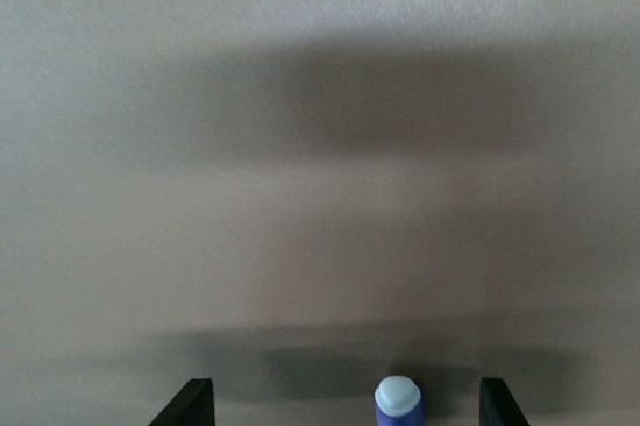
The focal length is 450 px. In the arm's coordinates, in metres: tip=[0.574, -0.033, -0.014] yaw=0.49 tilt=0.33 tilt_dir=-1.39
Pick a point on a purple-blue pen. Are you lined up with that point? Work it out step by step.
Purple-blue pen: pixel (399, 411)
Where the gripper would land: (347, 388)
Gap right in the picture ≈ 0.020 m
Gap up in the picture ≈ 0.008 m, ignoring height (the point only appears below the landing spot because of the viewpoint)
Picture right, in the arm's axes = (cos(yaw), sin(yaw)) = (cos(0.49), sin(0.49)) = (0.882, 0.471)
Picture up, in the arm's axes = (-sin(yaw), cos(yaw)) = (-0.471, 0.882)
Move = gap right * picture right + gap up * picture up = 0.020 * (0.882, 0.471) + 0.008 * (-0.471, 0.882) = (0.014, 0.016) m
Target = tip + move = (0.574, -0.033) + (0.014, 0.016) = (0.588, -0.017) m
Length of the move = sqrt(0.014^2 + 0.016^2) = 0.021 m
Lined up (within 0.02 m)? 0.021 >= 0.02, so no
